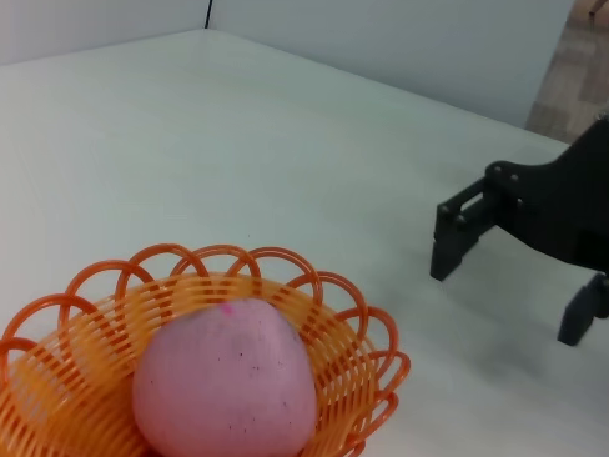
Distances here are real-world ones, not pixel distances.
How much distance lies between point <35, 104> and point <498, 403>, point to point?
14.9 inches
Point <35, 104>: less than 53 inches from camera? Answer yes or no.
Yes
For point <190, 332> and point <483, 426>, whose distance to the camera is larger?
Point <483, 426>
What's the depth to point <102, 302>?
11.0 inches
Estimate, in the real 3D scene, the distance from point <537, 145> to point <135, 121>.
15.9 inches
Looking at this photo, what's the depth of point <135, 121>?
22.0 inches
